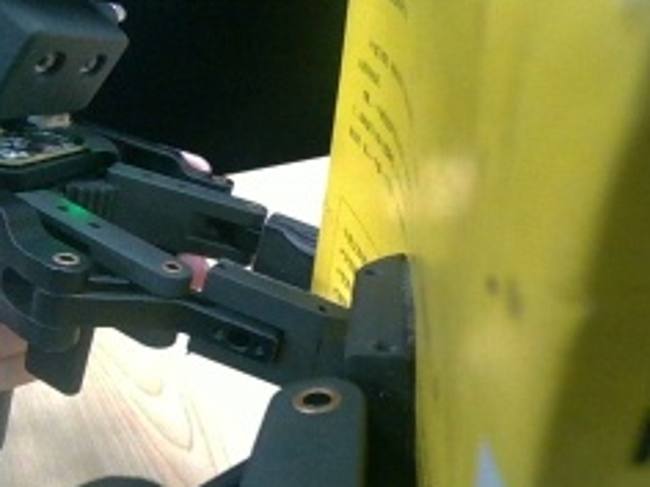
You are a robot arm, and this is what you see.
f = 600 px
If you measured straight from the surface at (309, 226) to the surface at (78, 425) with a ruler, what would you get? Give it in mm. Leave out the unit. 162
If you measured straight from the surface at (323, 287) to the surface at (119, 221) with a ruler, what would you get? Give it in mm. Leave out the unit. 67
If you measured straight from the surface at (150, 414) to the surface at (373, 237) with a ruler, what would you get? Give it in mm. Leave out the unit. 197
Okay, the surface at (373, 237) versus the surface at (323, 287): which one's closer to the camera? surface at (373, 237)
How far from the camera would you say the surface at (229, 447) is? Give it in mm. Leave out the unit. 275
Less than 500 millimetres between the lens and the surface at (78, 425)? Yes.
